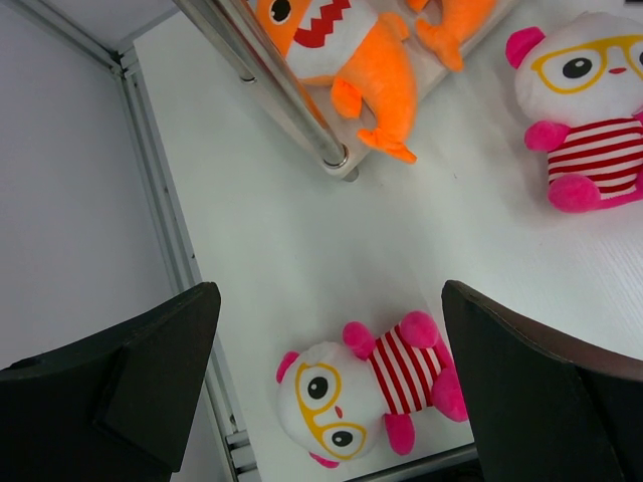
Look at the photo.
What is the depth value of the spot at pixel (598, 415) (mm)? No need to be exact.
62
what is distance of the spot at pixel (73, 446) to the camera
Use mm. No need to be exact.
69
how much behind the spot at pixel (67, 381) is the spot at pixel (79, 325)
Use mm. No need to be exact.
353
